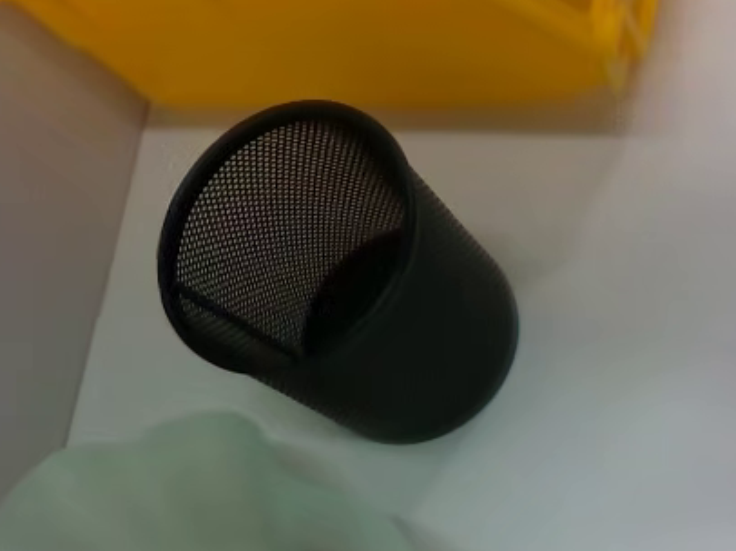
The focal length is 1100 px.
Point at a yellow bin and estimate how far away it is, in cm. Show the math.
Location: (196, 37)
Endpoints: (66, 38), (646, 38)
Size in the image = 646 − 66 = 580 px
Actual size ≈ 20.7 cm
Distance from the camera = focal length × actual size / size in the image = 1100 × 20.7 / 580 = 39.3 cm
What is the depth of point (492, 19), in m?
0.323
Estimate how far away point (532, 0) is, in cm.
30.8
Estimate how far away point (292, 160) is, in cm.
34.4
